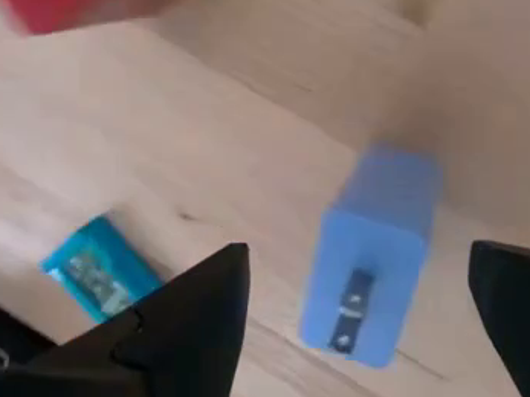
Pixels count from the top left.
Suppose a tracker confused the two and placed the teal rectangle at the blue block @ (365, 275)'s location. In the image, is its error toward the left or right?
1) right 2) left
1

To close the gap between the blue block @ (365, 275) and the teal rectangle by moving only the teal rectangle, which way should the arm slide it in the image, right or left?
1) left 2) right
2

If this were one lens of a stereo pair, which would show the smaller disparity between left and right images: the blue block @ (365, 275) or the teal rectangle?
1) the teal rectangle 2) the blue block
1

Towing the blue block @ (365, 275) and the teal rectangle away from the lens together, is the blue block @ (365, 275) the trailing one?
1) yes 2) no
1

